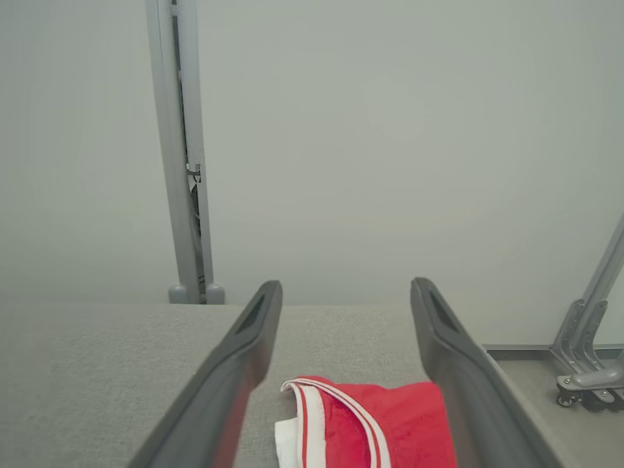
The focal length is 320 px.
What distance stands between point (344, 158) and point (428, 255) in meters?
0.284

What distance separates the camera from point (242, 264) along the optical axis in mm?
699

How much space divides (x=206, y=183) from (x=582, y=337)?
990 millimetres

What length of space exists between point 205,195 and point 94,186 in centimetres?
19.5

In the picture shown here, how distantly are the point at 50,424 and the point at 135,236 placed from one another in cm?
46.2

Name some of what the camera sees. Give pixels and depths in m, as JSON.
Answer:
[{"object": "jersey", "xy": [407, 421], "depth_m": 0.241}]

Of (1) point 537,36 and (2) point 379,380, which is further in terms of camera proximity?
(1) point 537,36

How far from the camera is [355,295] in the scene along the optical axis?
2.395 ft

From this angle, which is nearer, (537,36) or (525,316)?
(537,36)

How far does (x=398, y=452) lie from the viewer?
21.8cm

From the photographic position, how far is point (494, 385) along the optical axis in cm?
6.2

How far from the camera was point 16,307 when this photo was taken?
398 mm

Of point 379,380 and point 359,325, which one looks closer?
point 379,380

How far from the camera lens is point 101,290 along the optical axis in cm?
70.1

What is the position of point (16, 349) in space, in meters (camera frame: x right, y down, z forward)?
(-0.291, 0.114, 0.324)

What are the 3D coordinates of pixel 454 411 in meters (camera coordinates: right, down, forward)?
(0.032, 0.039, 0.066)

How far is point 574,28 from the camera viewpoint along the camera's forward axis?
54.9cm

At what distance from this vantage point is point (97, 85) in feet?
1.877
